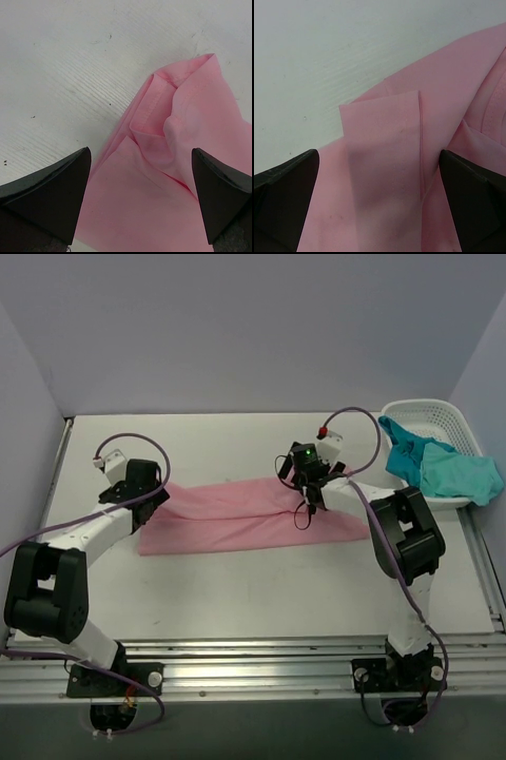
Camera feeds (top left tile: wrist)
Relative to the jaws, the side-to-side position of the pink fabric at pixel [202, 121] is 2.5 in right.
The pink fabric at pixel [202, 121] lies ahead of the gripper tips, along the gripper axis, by 2.6 in.
